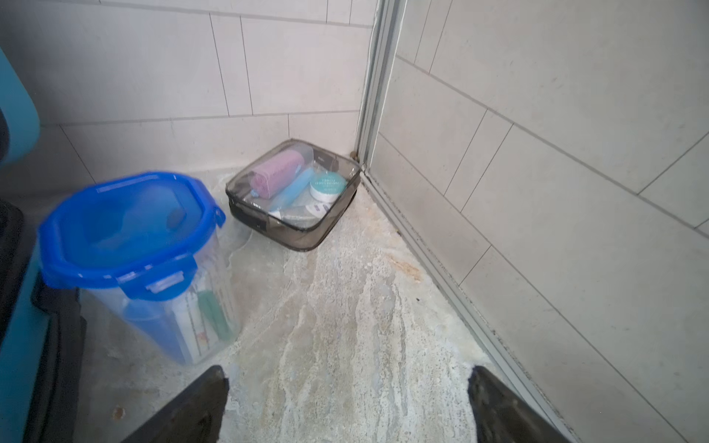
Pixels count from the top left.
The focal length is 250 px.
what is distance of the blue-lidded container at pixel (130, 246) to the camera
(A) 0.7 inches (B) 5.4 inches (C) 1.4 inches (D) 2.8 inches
(B) 5.4 inches
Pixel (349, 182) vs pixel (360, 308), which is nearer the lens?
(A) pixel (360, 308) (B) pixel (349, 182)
(A) pixel (360, 308)
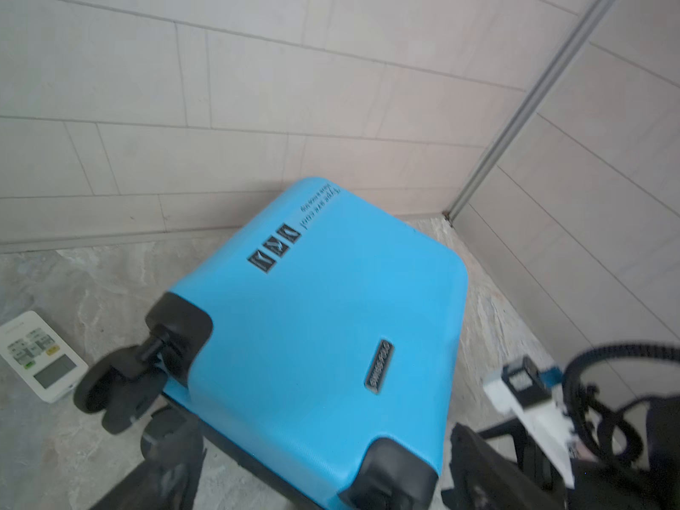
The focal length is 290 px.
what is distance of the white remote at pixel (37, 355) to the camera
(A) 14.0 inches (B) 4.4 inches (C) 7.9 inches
(A) 14.0 inches
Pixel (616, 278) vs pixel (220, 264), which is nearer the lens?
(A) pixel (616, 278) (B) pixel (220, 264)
(B) pixel (220, 264)
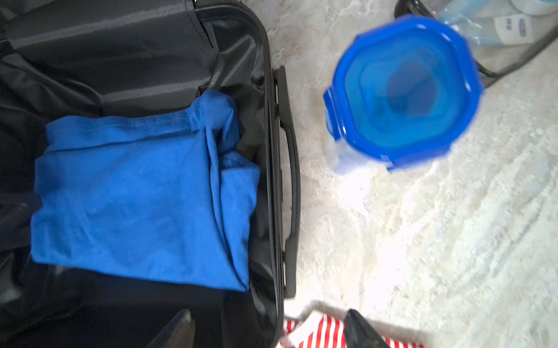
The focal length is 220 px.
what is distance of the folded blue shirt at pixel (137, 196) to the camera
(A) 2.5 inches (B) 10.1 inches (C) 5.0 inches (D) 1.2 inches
(B) 10.1 inches
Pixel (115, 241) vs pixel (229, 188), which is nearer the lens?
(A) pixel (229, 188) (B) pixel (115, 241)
(A) pixel (229, 188)
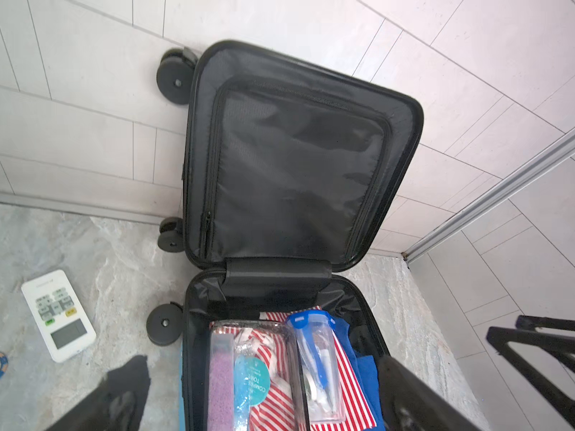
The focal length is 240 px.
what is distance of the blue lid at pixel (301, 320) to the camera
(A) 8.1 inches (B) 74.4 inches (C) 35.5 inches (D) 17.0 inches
(D) 17.0 inches
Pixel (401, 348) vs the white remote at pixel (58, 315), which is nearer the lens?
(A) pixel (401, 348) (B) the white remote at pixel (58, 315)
(B) the white remote at pixel (58, 315)
